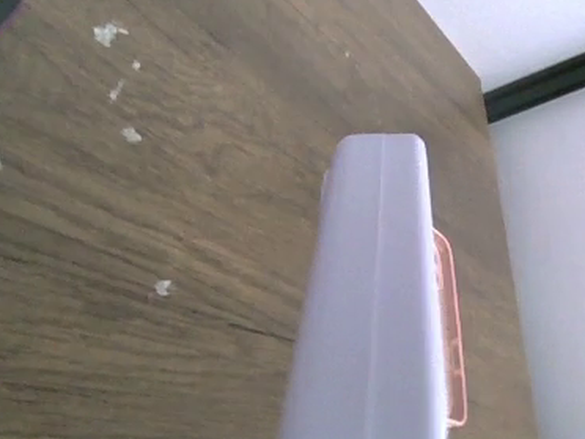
Prompt: Report the depth value at the pale lavender phone case near <360, 424>. No need to be exact.
Response: That's 2 inches.

Prompt: What's the depth to the point at <25, 60>? No need to be exact.
Response: It's roughly 10 inches from the lens.

Prompt: Determine whether the point at <88, 271> or the tabletop near <118, 92> is closer to the camera.
Response: That's the point at <88, 271>.

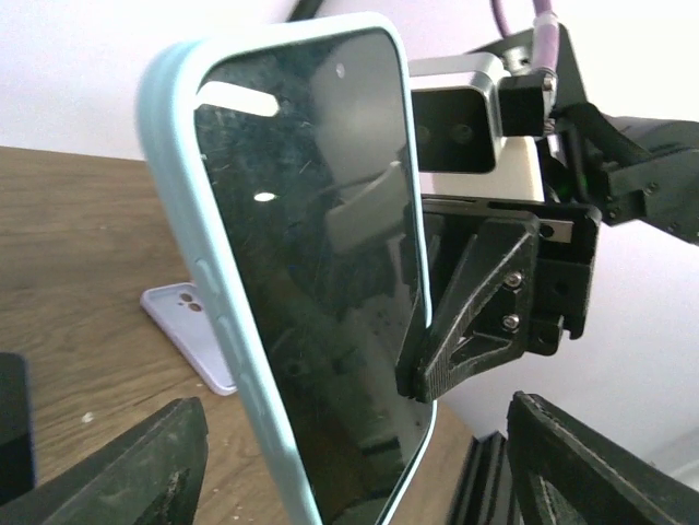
Prompt: Report the depth value at the lilac spare case near <188, 328>. No need to be exact.
Response: That's 19 inches.

Prompt: What's the depth to the point at <537, 248>? No need to be exact.
Response: It's roughly 8 inches from the lens.

Prompt: Determine whether the point at <79, 349> or the point at <490, 345> is closer to the camera.
Response: That's the point at <490, 345>.

